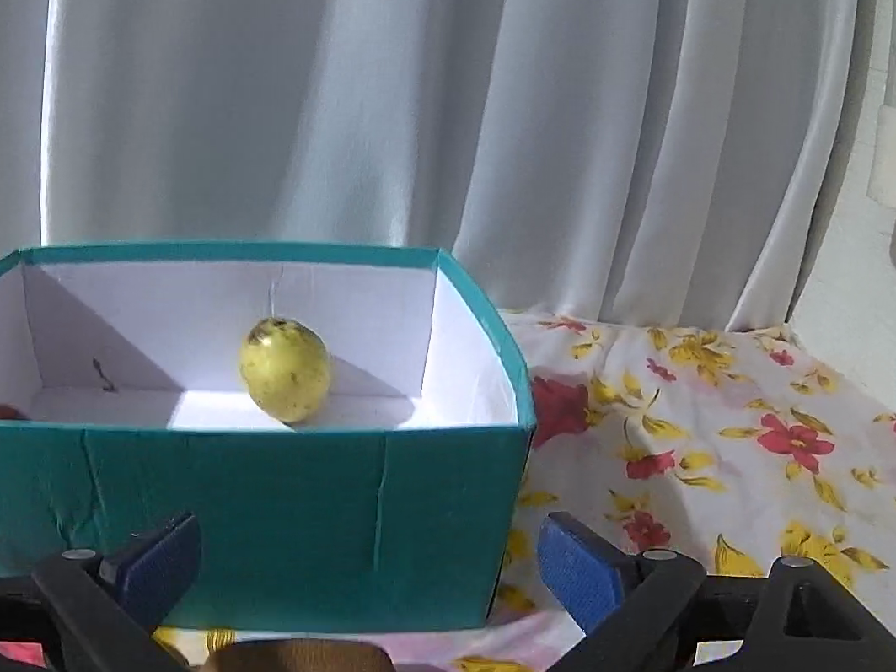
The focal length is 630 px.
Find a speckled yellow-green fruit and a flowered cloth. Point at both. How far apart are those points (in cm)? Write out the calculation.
Speckled yellow-green fruit: at (285, 359), depth ≈ 35.2 cm
Flowered cloth: at (730, 450), depth ≈ 38.4 cm
Gap in the image plane ≈ 30.5 cm
Depth gap = 38.4 − 35.2 = 3.2 cm
Total distance = √(gap in the image plane² + depth gap²) = √(30.5² + 3.2²) = 30.7 cm
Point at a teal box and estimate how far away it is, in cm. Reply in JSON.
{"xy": [369, 515], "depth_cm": 21.7}
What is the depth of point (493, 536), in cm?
22.8
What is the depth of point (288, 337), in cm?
35.4
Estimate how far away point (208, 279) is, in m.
0.38
